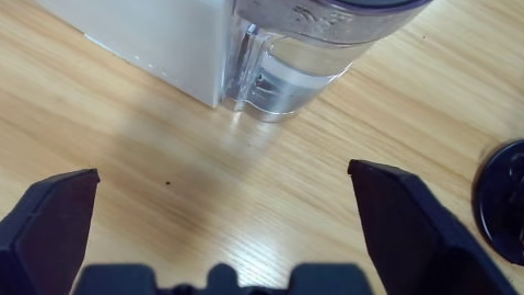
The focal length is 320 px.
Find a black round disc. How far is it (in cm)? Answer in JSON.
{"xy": [519, 199], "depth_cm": 27.0}
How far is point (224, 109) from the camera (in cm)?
27.5
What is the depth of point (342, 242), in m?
0.273
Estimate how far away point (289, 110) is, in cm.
24.5
